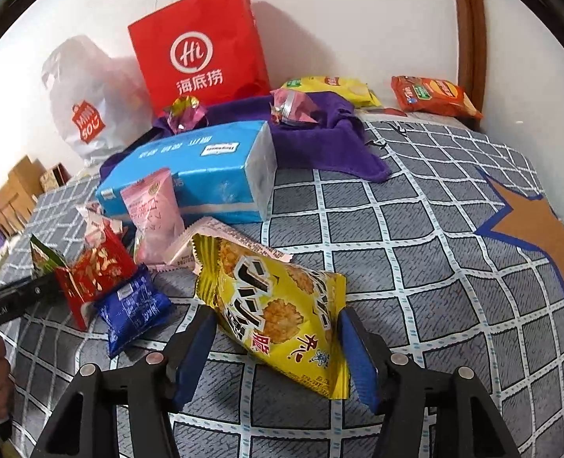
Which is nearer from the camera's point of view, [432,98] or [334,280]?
[334,280]

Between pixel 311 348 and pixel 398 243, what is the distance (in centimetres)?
9.8

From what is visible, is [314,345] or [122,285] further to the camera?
[122,285]

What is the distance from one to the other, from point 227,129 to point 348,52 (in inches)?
16.00

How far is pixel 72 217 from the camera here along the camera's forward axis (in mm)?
262

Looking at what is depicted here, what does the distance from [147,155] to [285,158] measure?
0.132 meters

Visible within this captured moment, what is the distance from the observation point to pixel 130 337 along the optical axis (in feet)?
0.351

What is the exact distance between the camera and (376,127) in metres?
0.287

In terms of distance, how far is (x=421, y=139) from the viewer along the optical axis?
0.859 feet

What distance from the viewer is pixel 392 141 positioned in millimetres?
255

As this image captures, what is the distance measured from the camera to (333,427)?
0.259ft

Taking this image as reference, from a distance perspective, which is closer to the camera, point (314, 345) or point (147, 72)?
point (314, 345)

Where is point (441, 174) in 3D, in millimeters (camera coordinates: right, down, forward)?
(160, -58, 202)

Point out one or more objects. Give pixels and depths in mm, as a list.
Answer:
- blue packet (133, 308): 118 mm
- yellow snack packet (276, 311): 95 mm
- red packet (93, 273): 133 mm
- pink packet (153, 210): 148 mm

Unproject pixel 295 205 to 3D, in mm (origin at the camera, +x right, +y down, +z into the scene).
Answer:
(11, -19, 196)

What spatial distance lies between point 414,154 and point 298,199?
0.491ft

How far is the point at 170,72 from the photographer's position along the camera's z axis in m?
0.352

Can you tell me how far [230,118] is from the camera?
389 mm
